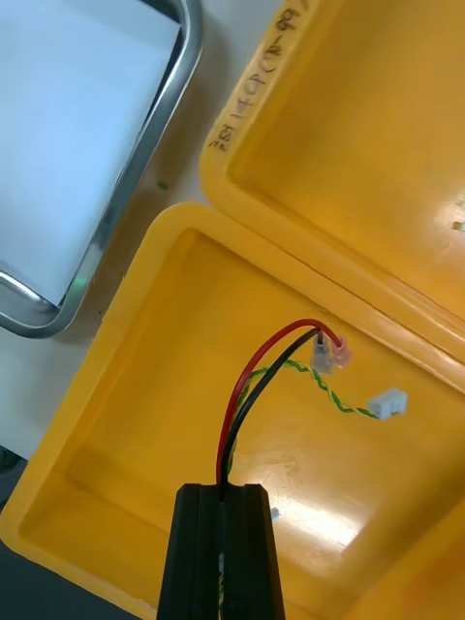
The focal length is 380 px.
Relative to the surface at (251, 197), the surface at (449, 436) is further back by 97 mm.
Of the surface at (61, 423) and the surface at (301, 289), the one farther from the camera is the surface at (61, 423).
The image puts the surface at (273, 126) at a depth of 250 mm.
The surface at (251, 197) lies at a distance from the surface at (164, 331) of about 137 mm.
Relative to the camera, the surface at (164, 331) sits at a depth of 300 mm.
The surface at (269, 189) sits 262 mm from the camera.
